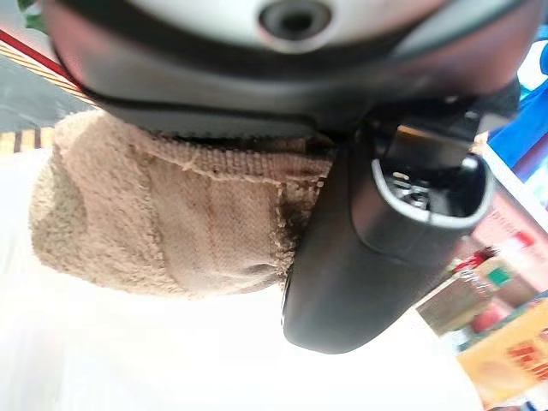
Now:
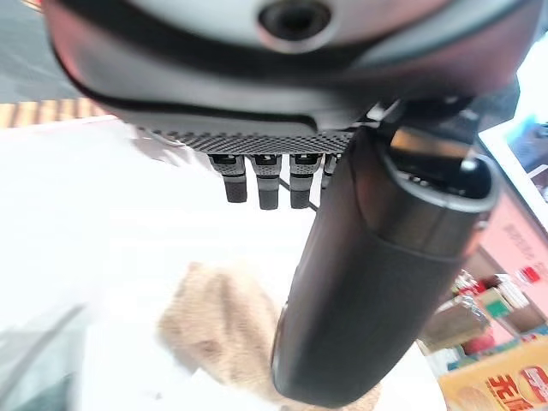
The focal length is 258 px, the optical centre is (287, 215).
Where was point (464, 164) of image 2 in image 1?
on the gripper
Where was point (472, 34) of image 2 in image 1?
on the gripper
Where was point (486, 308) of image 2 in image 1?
[488, 278]
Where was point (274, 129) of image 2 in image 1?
on the gripper
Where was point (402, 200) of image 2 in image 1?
on the gripper
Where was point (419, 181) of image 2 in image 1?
on the gripper
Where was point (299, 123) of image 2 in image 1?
on the gripper
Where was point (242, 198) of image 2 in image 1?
moved
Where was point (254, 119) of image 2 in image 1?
on the gripper
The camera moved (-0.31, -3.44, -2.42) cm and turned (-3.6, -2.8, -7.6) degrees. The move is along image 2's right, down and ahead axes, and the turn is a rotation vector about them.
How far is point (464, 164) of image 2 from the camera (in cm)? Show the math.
Match in image 1: it moves with the camera, so can't triangulate
Depth by eye ≈ 6.6 cm
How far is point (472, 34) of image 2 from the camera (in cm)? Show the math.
Match in image 1: it moves with the camera, so can't triangulate
Depth by eye ≈ 4.3 cm
